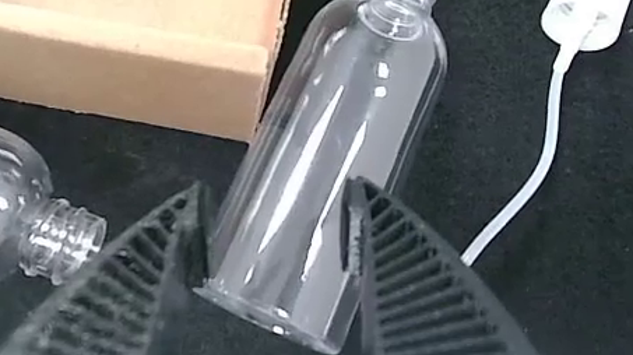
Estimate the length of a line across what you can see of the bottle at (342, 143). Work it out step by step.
Real size: about 3.7 cm
Endpoints: (266, 115), (403, 167)
Size in the image = sqrt((403 - 266)^2 + (167 - 115)^2) = 147 px
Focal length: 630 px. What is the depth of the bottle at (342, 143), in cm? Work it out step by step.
Depth = focal length * real size / size in the image = 630 * 3.7 / 147 = 15.9 cm
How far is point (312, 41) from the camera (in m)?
0.173
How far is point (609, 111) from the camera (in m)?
0.201
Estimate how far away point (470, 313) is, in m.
0.096
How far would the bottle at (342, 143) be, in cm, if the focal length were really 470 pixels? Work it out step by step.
Depth = focal length * real size / size in the image = 470 * 3.7 / 147 = 11.8 cm
